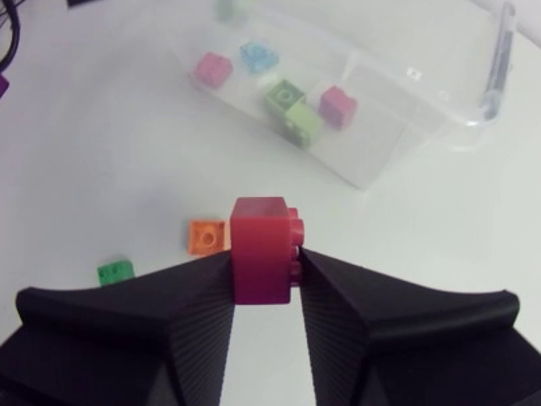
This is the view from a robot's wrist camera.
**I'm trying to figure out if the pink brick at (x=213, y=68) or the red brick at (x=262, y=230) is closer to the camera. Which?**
red brick

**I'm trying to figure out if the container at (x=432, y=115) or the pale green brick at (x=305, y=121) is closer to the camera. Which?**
container

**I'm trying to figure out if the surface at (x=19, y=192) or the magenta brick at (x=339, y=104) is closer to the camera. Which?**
magenta brick at (x=339, y=104)

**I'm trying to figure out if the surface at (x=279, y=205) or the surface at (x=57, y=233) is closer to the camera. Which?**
surface at (x=279, y=205)

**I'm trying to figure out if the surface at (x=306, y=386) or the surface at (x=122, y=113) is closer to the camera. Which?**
surface at (x=306, y=386)

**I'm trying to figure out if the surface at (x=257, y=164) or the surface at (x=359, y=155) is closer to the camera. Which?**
surface at (x=359, y=155)

